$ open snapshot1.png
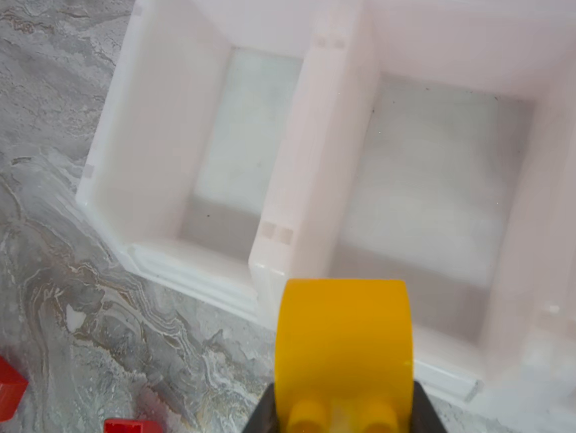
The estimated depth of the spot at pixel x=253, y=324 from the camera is 0.248m.
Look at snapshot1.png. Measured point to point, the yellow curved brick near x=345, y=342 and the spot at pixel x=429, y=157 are 0.163m apart.
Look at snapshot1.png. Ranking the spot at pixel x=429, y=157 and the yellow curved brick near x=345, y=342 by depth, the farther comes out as the spot at pixel x=429, y=157.
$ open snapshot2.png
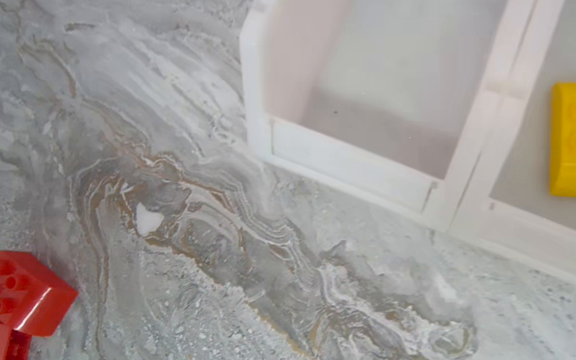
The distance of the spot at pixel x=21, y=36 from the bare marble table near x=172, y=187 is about 0.166m.
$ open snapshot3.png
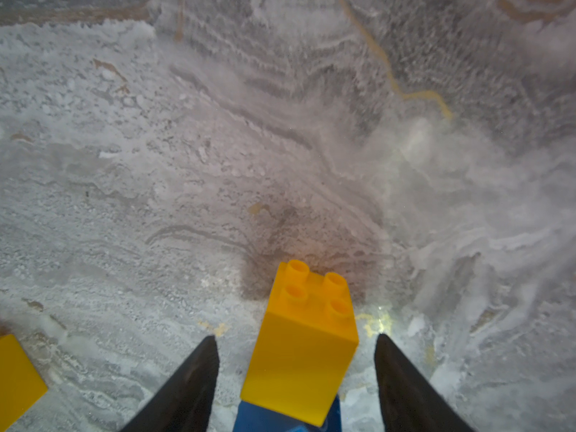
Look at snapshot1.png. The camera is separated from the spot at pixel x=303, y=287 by 0.090m.
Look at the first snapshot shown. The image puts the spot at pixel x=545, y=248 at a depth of 0.118m.
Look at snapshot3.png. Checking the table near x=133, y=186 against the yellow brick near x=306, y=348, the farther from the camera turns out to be the table.
